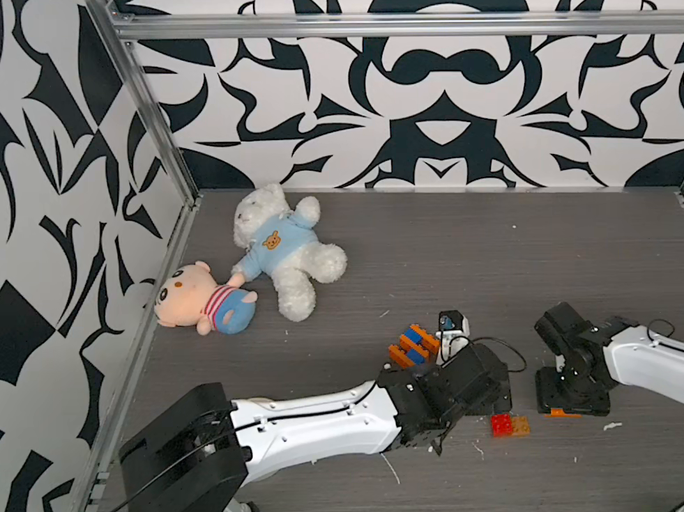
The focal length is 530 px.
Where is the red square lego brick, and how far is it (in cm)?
(502, 424), 85.7 cm
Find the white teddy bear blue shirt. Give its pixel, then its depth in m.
(279, 239), 1.024 m
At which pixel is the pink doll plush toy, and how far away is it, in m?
(191, 296), 0.947 m
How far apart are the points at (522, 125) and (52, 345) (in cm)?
94.1
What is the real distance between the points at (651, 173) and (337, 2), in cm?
80.7
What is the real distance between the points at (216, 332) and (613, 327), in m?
0.68
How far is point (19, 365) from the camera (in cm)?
75.5
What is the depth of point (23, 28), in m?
0.75
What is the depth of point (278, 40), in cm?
99.1
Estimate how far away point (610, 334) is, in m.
0.67
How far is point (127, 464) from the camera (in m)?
0.46
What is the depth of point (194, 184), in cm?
125.4
